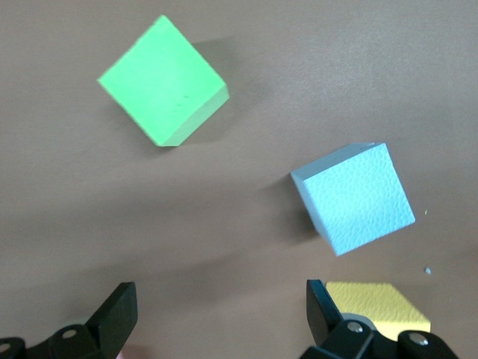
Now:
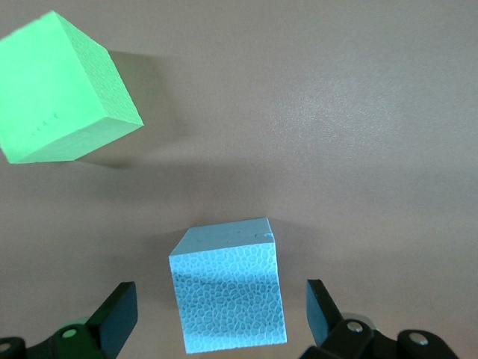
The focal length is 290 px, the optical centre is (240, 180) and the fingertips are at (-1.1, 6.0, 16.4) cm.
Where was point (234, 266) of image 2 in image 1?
[357, 171]
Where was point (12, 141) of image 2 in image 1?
[157, 127]
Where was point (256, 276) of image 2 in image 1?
[377, 174]
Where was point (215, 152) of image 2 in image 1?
[293, 103]
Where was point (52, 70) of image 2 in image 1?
[174, 61]
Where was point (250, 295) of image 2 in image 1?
[376, 191]
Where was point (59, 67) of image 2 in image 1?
[179, 57]
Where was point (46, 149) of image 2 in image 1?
[180, 127]
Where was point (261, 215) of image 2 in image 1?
[346, 143]
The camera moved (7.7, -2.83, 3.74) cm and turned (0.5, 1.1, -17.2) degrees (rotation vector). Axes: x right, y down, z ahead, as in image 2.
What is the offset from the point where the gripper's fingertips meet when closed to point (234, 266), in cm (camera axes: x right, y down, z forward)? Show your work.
Match in image 1: (357, 171)
Lens distortion: small
Corrected for the turn = (357, 171) rotated by (-0.5, -1.1, 17.2) degrees = (348, 207)
Disparity in x = 348 - 234 = 114 px
Pixels from centre = 348 - 240 = 108 px
Depth = (focal length × move right - pixels from centre × move ahead) / disparity = (290 × 7.7 - 108 × 3.74) / 114 = (2233 - 403.92) / 114 = 1829.08 / 114 = 16.0 cm
Right of the camera = (x - centre x) × depth / focal length = (234 - 240) × 16.0 / 290 = -0.3 cm
Down from the camera = (y - centre y) × depth / focal length = (266 - 180) × 16.0 / 290 = 4.7 cm
Offset = (right, down, depth) - fingertips = (-0.3, 4.7, 16.0) - (-1.1, 6.0, 16.4) = (0.8, -1.3, -0.4) cm
Would closing now pinch that exact spot? maybe
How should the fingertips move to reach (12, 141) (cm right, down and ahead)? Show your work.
Match in image 1: (157, 127)
Lens distortion: small
Corrected for the turn = (157, 127) rotated by (-0.5, -1.1, 17.2) degrees = (170, 106)
Disparity in x = 170 - 12 = 158 px
Pixels from centre = 170 - 240 = -70 px
Depth = (focal length × move right - pixels from centre × move ahead) / disparity = (290 × 7.7 - (-70) × 3.74) / 158 = (2233 - (-261.8)) / 158 = 2494.8 / 158 = 15.8 cm
Right of the camera ≈ -12.6 cm
Down from the camera ≈ -2.1 cm
Offset = (right, down, depth) - fingertips = (-12.6, -2.1, 15.8) - (-1.1, 6.0, 16.4) = (-11.5, -8.1, -0.6) cm
Would closing now pinch that exact spot? no
